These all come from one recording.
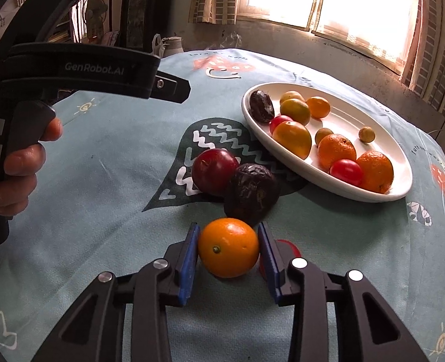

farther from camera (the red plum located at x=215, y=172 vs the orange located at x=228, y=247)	red plum
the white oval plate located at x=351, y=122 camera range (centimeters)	26
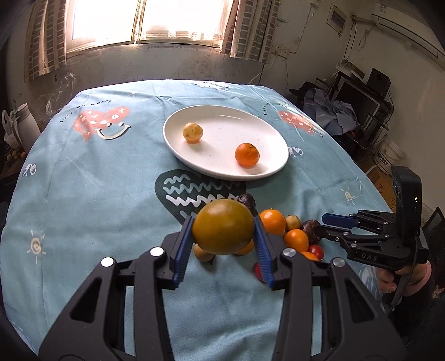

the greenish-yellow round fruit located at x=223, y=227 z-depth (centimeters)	10
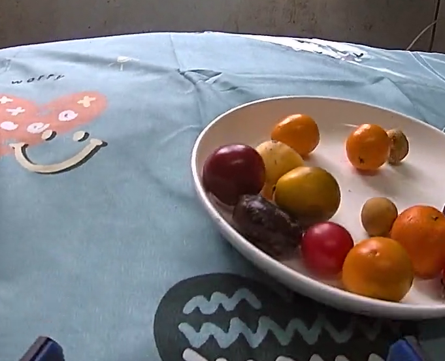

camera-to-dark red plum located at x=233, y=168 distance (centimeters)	24
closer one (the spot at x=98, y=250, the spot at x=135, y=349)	spot at x=135, y=349
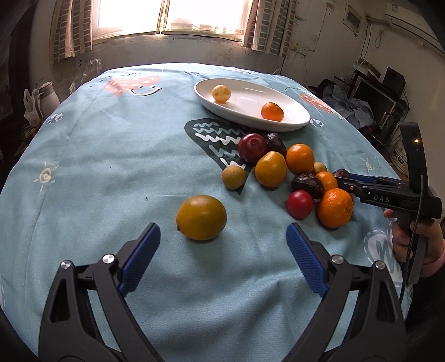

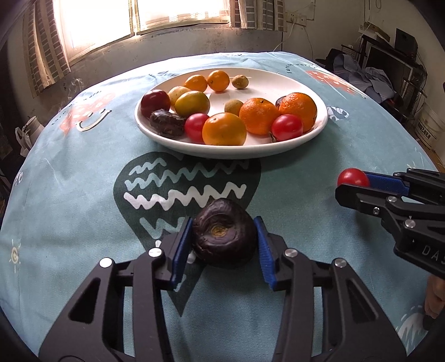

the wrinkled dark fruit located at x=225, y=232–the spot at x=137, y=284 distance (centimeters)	6
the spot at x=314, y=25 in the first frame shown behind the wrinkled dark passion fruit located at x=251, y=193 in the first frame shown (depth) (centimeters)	53
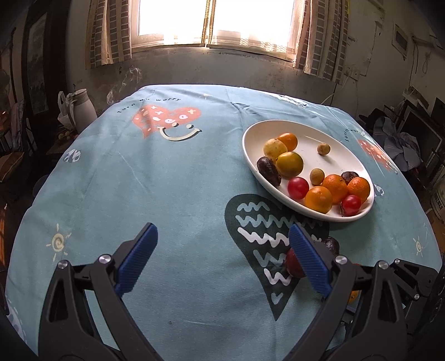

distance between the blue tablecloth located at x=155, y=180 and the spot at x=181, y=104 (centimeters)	24
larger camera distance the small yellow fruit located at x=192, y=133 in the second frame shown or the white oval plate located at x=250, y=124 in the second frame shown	white oval plate
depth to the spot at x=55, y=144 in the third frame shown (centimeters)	31
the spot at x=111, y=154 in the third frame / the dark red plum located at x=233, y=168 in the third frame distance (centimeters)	11
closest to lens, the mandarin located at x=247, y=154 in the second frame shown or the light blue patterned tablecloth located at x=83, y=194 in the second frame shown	light blue patterned tablecloth
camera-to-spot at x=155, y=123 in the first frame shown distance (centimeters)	22
